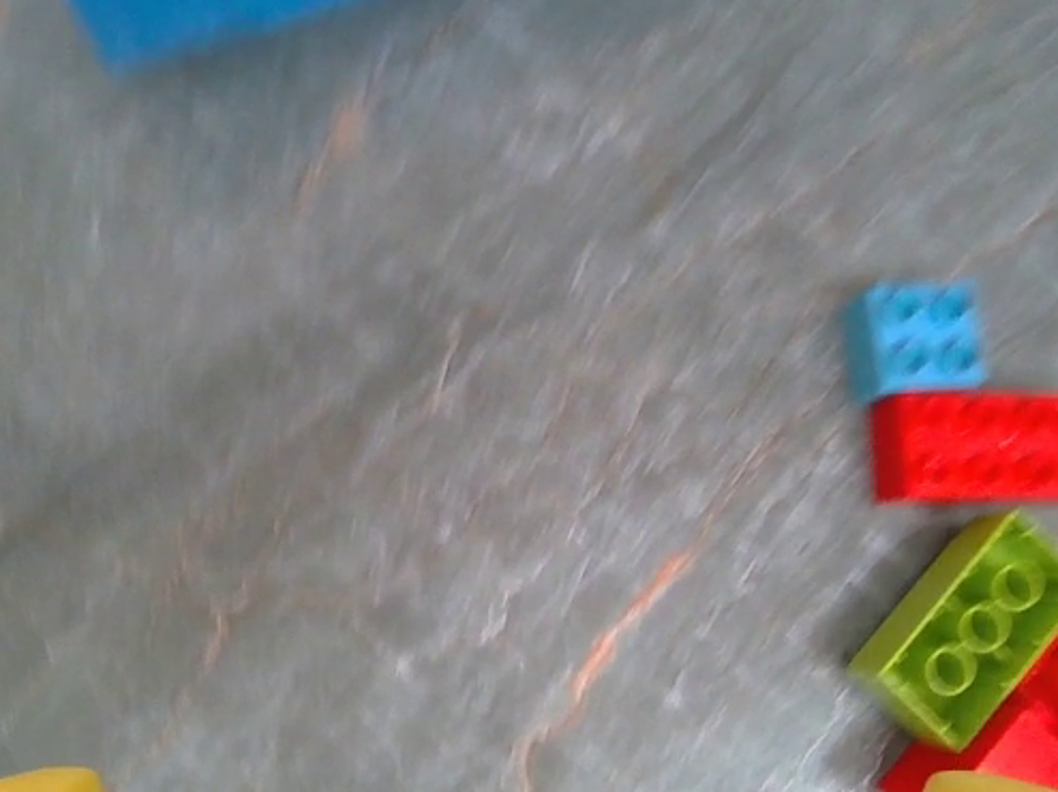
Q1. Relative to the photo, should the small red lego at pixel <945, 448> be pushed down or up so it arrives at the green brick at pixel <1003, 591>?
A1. down

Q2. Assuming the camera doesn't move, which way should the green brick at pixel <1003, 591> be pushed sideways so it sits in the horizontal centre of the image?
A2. left

